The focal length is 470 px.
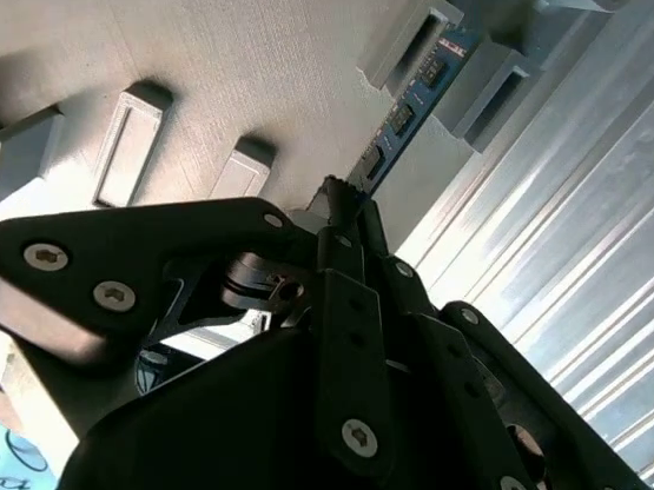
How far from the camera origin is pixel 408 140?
15.1cm

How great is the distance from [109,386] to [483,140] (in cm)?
15.0

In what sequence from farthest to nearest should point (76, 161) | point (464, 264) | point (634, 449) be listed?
point (634, 449), point (464, 264), point (76, 161)

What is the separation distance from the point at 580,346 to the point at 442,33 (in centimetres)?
20.2

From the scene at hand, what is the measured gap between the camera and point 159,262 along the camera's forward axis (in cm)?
8.8

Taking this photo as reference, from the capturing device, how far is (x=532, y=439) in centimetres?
10.0

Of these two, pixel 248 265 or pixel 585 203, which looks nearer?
pixel 248 265

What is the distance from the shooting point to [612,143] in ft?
0.677

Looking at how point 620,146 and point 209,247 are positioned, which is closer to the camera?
point 209,247

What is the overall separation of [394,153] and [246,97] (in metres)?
0.072

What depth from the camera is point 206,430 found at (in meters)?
0.064

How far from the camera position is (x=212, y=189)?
0.200 meters

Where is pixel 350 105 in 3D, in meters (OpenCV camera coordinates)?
(0.010, -0.057, 0.191)

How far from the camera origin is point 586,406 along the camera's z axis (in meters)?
0.293

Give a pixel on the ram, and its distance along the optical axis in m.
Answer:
(407, 116), 0.152 m

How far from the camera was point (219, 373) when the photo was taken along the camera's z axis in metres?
0.074

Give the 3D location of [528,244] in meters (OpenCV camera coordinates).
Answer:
(0.099, 0.000, 0.232)

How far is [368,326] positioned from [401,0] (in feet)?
0.442
